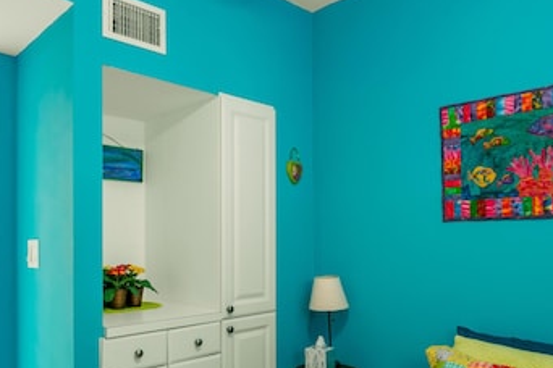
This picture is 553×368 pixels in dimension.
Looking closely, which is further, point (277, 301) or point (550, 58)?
point (277, 301)

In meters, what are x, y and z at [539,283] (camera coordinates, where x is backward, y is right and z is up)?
(-2.17, 1.16, -0.46)

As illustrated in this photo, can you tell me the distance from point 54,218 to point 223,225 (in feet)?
2.81

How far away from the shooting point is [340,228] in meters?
2.89

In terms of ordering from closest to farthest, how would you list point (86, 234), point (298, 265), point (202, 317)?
point (86, 234) → point (202, 317) → point (298, 265)

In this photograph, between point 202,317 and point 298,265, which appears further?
point 298,265

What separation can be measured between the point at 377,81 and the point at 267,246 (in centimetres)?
114

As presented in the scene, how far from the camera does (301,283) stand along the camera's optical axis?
2.88m

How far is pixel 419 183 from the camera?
101 inches

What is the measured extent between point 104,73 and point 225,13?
2.67ft

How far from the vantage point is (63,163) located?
197 cm

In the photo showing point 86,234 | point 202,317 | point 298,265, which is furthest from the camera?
point 298,265

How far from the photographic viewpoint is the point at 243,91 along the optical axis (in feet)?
8.76

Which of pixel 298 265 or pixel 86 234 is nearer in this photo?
pixel 86 234

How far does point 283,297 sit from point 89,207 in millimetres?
1314

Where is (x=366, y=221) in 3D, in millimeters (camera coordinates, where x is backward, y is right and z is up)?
(-2771, 512, -233)

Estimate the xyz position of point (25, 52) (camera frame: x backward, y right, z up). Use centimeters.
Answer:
(-238, -130, 67)

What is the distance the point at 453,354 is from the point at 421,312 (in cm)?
51

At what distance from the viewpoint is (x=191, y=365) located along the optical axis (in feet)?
7.31

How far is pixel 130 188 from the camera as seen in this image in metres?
2.86

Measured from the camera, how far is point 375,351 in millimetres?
2639

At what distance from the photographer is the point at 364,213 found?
2783mm

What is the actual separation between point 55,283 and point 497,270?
2.05m
